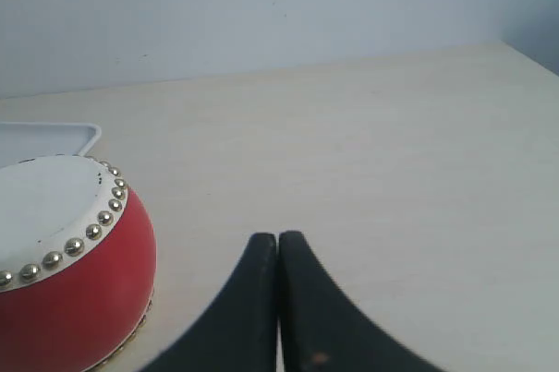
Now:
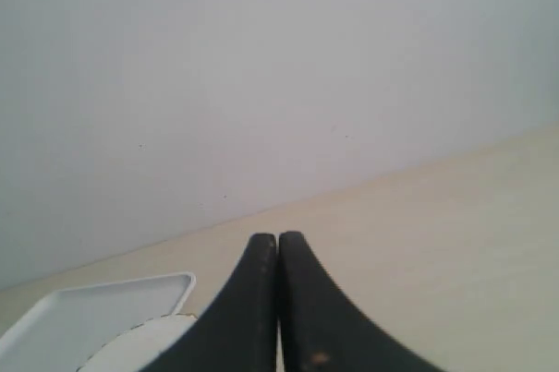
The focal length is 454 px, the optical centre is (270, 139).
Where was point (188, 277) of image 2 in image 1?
[93, 129]
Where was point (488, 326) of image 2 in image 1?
[383, 213]
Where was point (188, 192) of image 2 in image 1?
[105, 41]
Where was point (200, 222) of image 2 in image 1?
[115, 78]
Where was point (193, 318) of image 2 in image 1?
[93, 161]
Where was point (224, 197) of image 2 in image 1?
[146, 55]
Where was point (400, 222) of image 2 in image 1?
[322, 112]
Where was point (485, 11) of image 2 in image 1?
out of view
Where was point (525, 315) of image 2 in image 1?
[418, 208]
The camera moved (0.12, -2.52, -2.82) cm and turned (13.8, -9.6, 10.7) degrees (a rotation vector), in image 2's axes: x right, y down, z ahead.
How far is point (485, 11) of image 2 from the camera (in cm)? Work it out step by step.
Same point in image 1: out of view, so can't triangulate
Depth ≈ 62.2 cm
